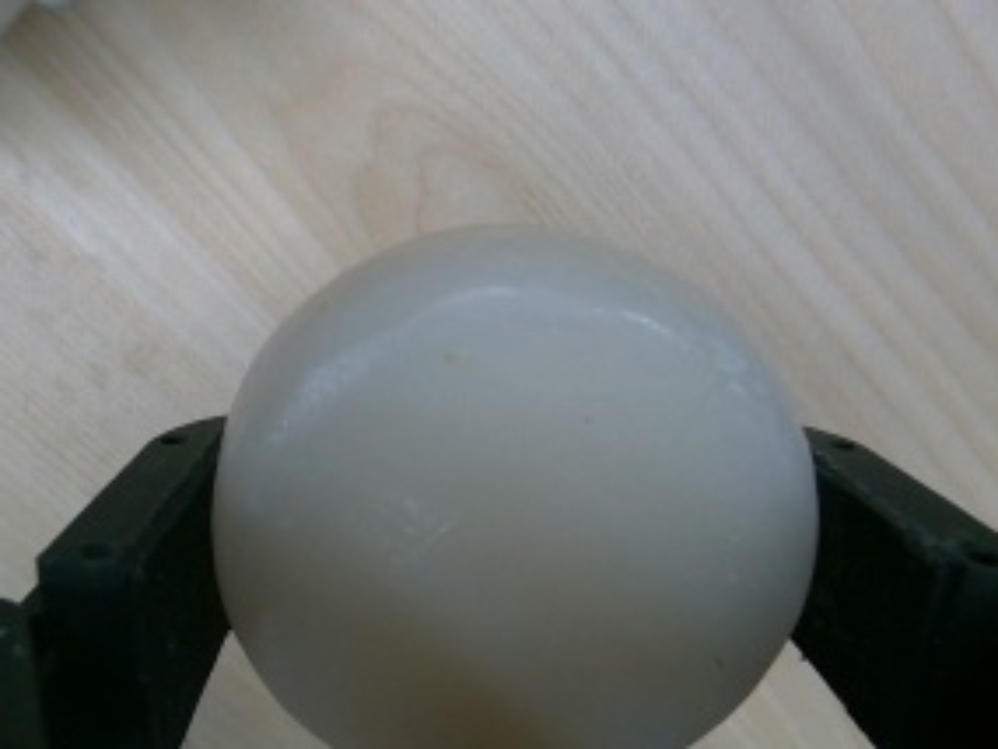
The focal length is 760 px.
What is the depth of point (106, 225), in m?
0.17
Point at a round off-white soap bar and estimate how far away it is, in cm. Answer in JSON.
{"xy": [516, 502], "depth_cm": 7.4}
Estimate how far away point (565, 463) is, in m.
0.07
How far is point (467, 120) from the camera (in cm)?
16.5
